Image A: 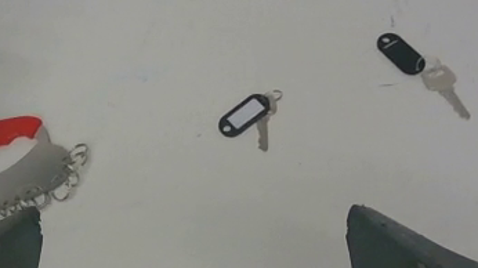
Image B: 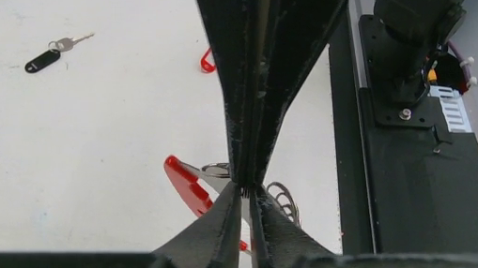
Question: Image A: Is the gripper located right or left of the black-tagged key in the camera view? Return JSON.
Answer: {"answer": "left"}

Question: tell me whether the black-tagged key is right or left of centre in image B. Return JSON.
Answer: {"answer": "left"}

